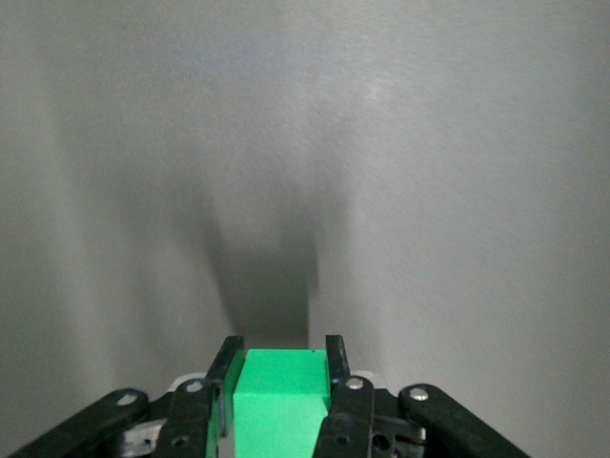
At what distance from the camera does the green cube appear (millimeters)?
127 mm
